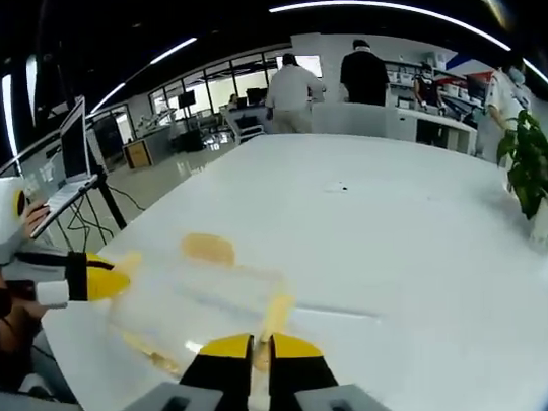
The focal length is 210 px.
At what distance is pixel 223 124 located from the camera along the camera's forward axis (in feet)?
14.824

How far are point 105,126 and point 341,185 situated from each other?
6198 mm

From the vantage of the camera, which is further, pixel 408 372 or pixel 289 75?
pixel 289 75

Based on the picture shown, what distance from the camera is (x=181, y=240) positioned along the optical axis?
375 millimetres

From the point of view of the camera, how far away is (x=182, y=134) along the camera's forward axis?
160.25 inches

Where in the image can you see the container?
[191,299]

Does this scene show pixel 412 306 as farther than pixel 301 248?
No

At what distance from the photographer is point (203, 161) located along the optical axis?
3.159 meters

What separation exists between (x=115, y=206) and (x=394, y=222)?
0.859 metres

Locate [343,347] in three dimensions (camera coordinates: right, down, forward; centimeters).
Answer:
(7.5, 14.3, 17.5)

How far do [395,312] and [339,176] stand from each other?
1.235ft

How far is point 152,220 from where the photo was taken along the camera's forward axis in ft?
1.530

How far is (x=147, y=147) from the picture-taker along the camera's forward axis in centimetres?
357.6

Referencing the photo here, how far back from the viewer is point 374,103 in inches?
61.37

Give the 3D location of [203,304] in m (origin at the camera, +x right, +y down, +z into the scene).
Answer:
(-0.074, 0.104, 0.199)

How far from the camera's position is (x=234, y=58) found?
417.1 centimetres

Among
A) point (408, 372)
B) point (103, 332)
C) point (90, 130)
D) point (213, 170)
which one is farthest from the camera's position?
point (90, 130)

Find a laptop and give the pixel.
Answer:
(70, 153)

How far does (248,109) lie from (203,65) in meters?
2.272
